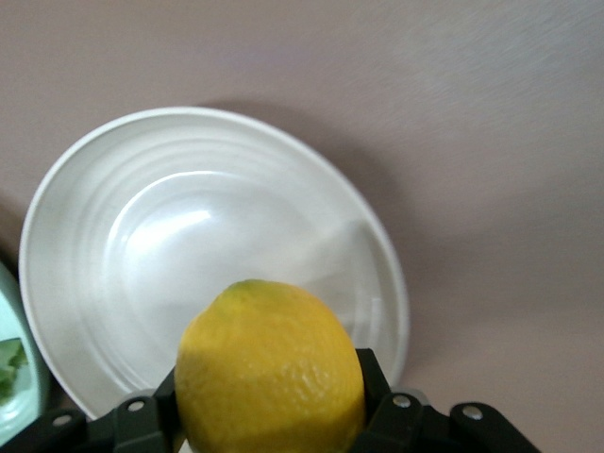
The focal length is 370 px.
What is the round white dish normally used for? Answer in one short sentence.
It is used for holding or serving food.
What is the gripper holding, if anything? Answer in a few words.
A yellow lemon
camera to the spot at (x=540, y=16) distance pls
(Unit: millimetres) Answer in JSON.
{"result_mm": 156}
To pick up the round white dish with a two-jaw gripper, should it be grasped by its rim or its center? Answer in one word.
Rim
